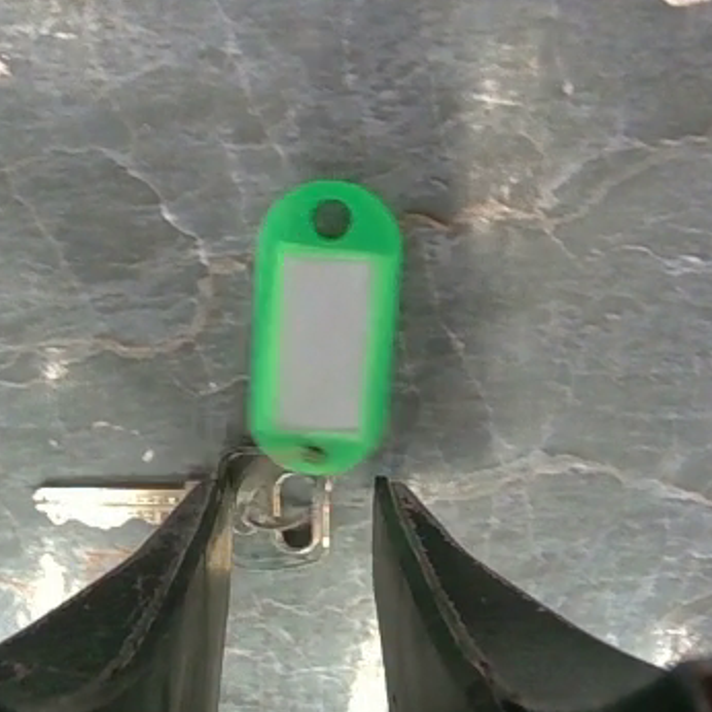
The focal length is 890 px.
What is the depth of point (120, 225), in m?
0.14
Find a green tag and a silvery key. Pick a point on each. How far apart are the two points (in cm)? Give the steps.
Green tag: at (328, 328), depth ≈ 12.2 cm
Silvery key: at (108, 505), depth ≈ 16.1 cm
Offset across the image ≈ 4.9 cm
Depth offset = 16.1 − 12.2 = 3.9 cm
Distance = √(offset across the image² + depth offset²) = √(4.9² + 3.9²) = 6.3 cm
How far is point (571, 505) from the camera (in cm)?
15.8
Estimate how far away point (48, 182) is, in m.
0.14
